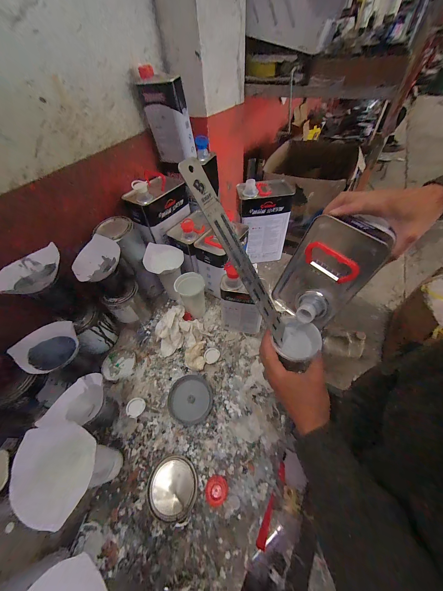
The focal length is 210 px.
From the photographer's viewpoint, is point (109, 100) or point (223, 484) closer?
point (223, 484)

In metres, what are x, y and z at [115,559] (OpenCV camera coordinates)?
(-0.185, 0.461, 0.358)

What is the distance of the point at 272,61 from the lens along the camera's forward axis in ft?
2.296

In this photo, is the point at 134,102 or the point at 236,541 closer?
the point at 236,541

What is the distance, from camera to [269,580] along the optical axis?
46.3 centimetres

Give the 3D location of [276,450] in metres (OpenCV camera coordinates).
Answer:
(0.119, 0.336, 0.445)

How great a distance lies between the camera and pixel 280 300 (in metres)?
0.375

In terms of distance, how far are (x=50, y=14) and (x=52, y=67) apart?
0.067 meters

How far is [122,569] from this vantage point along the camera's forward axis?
1.143ft

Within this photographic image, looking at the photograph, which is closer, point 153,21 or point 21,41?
point 21,41

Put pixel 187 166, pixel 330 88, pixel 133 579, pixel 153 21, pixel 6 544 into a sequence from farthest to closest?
pixel 330 88 > pixel 153 21 > pixel 6 544 > pixel 133 579 > pixel 187 166

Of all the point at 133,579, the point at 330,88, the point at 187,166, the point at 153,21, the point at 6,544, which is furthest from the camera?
the point at 330,88

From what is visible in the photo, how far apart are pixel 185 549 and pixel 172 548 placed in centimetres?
2.3

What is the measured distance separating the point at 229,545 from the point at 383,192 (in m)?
0.646

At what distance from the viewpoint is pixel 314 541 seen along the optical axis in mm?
485

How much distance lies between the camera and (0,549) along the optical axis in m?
0.387

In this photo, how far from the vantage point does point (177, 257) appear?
62.4 cm

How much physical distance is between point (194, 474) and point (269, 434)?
176mm

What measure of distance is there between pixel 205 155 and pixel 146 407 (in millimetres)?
742

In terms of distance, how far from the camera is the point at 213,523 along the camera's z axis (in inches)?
15.05

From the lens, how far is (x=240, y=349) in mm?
579

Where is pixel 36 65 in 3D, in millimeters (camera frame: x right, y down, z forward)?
(-335, -416, 372)

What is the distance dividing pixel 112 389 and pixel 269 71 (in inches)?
44.18
